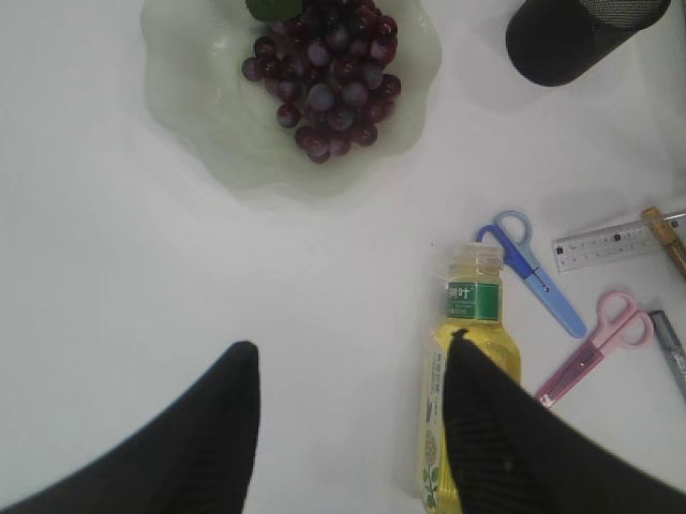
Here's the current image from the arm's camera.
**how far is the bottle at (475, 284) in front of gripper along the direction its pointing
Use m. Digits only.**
0.257

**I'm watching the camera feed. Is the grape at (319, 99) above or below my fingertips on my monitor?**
above

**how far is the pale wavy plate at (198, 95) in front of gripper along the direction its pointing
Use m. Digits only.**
0.324

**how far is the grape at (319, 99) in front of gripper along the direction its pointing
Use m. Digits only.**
0.283

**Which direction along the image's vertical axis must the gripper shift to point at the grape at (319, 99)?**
up

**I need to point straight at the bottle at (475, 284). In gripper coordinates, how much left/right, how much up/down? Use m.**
right: 0.095 and down: 0.100

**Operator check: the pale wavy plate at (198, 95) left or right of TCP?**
left

